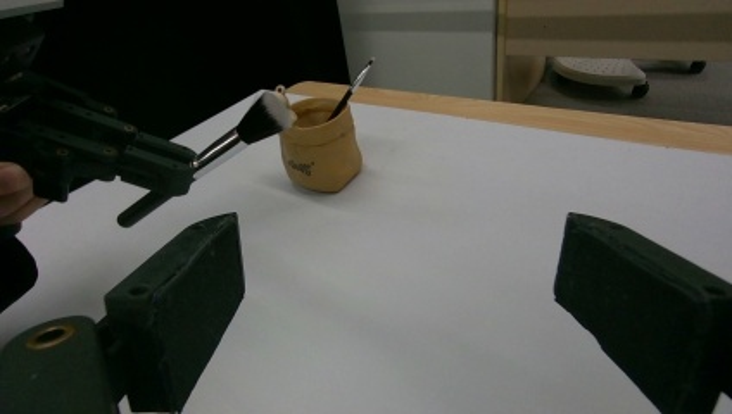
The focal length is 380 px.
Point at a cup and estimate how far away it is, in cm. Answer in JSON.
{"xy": [321, 152], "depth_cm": 35.9}
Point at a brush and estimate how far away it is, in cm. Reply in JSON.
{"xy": [268, 118], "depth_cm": 22.5}
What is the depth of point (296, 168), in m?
0.381
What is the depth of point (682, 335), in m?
0.065
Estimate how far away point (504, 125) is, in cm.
43.7
